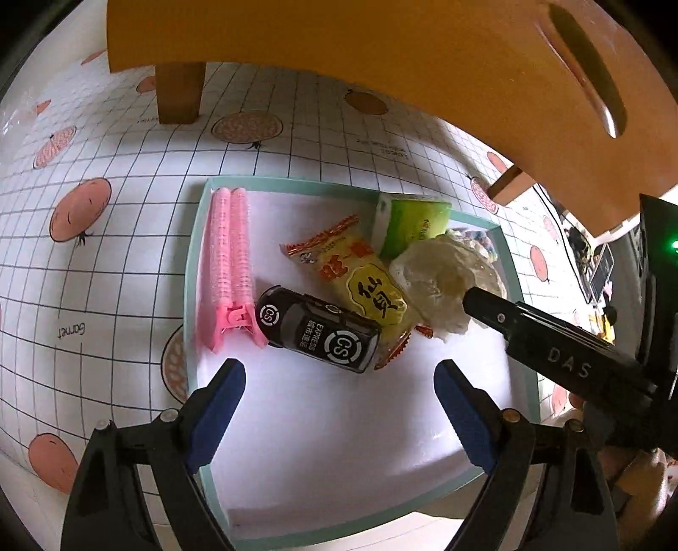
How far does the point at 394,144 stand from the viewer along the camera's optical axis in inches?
10.73

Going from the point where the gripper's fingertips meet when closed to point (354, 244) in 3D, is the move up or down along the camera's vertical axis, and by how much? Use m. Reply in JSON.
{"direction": "up", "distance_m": 0.065}

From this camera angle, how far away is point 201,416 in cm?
6.8

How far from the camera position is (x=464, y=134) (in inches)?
14.89

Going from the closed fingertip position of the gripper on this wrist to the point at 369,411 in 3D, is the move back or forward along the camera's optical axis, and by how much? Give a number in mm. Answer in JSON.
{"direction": "forward", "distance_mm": 30}

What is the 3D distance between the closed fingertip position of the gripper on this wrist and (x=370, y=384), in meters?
0.051

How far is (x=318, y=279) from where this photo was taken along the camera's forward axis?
17.8 cm

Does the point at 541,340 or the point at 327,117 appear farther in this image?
the point at 327,117

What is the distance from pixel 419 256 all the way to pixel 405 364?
7.9cm

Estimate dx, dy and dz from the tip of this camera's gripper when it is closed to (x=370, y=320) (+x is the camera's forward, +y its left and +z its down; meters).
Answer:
(0.014, -0.018, -0.018)

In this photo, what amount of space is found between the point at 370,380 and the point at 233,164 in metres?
0.199

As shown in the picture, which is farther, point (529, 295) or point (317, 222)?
point (529, 295)

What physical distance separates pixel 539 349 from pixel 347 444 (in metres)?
0.126

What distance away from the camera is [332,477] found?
0.137 meters

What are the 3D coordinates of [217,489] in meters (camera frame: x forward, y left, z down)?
(0.110, 0.072, 0.119)

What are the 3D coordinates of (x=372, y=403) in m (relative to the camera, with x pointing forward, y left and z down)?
(0.163, -0.023, 0.076)

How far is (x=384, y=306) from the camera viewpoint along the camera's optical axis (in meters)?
0.157

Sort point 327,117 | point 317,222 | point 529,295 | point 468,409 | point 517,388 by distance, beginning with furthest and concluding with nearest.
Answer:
point 529,295
point 327,117
point 517,388
point 317,222
point 468,409

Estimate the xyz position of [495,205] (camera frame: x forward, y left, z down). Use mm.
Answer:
(319, -233, -127)

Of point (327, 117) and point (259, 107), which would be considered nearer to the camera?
point (259, 107)

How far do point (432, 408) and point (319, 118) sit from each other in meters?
0.305

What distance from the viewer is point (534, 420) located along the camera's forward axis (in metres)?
0.190

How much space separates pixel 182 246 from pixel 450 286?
19.2 centimetres

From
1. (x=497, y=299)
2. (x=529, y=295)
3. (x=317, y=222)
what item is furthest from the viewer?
(x=529, y=295)

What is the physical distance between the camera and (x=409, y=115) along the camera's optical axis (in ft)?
1.056

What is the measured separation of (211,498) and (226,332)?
0.100 metres

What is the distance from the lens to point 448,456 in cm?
16.9
